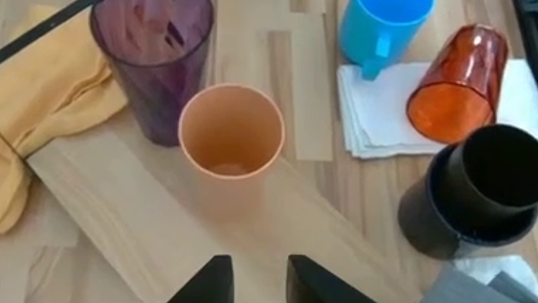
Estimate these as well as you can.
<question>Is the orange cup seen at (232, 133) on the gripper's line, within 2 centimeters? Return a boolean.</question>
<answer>false</answer>
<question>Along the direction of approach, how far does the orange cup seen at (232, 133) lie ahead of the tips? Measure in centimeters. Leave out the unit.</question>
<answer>30.5</answer>
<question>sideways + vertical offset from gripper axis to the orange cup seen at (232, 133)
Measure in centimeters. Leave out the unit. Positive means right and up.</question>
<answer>[-0.2, -3.7]</answer>
